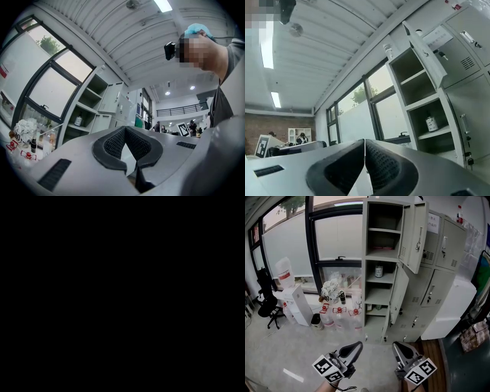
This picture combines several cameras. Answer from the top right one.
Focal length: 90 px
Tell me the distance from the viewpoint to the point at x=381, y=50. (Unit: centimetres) The camera is 161.0 cm from the point at x=381, y=50.
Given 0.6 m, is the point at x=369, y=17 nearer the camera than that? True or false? false
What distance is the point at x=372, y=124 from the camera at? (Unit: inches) Looks like 68.9 in.
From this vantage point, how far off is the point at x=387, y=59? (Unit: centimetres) Depth: 174.0 cm.
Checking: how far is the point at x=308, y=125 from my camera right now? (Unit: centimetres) Looks like 386.9 cm.
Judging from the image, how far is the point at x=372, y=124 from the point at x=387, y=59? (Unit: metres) I get 1.335 m.
